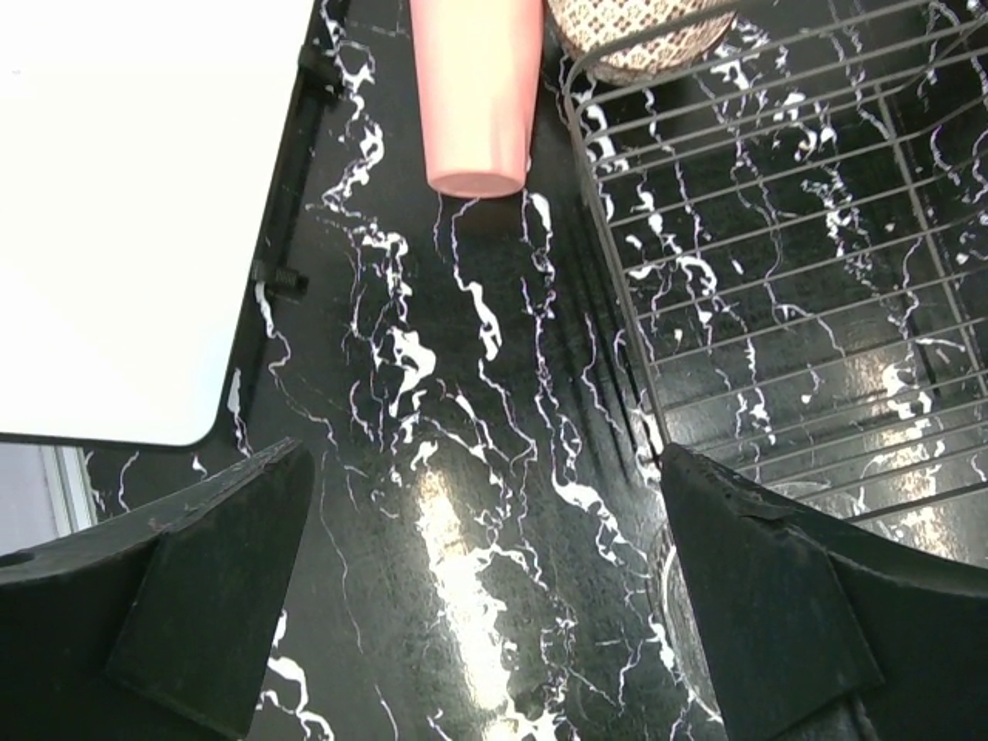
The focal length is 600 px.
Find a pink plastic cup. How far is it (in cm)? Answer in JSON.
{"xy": [479, 47], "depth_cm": 33.8}
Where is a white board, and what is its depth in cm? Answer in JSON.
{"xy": [145, 108], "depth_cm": 32.6}
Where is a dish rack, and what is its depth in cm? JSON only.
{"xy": [788, 189], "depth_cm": 39.6}
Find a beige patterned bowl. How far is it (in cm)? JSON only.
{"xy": [584, 23], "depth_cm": 34.3}
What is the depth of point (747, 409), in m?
0.386
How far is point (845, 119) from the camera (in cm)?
39.7
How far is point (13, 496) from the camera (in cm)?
40.7
